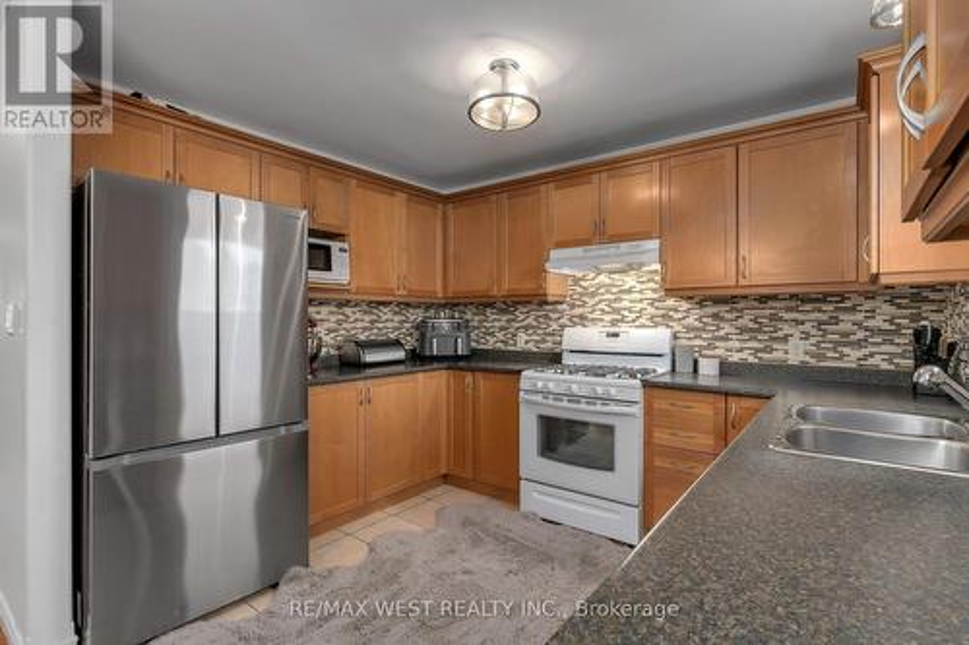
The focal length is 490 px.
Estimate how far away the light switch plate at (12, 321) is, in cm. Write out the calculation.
Endpoints: (12, 301), (12, 337)
Actual size ≈ 12.9 cm
Size in the image = 337 - 301 = 36 px
Depth = focal length * actual size / size in the image = 490 * 12.9 / 36 = 175.6 cm
